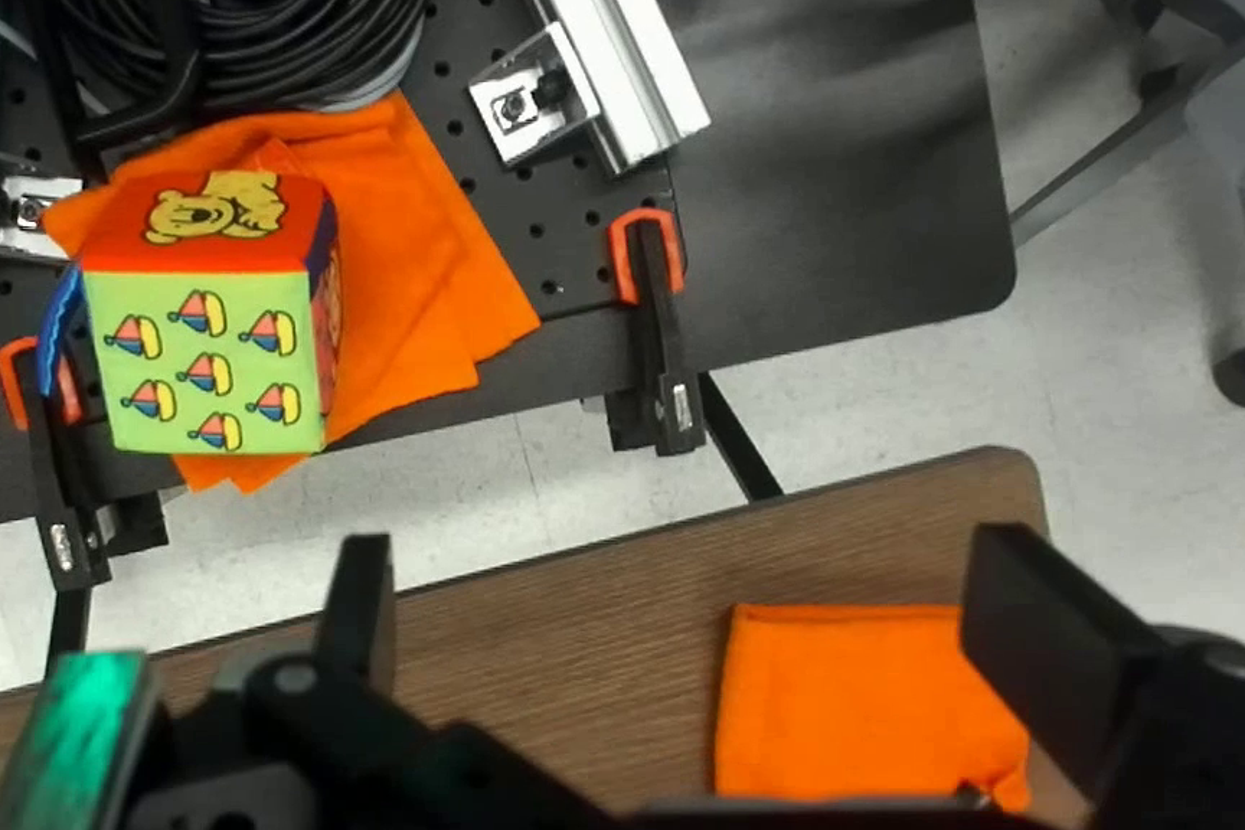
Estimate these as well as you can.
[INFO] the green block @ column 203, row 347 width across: 7.8 cm
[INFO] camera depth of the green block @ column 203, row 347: 35.8 cm
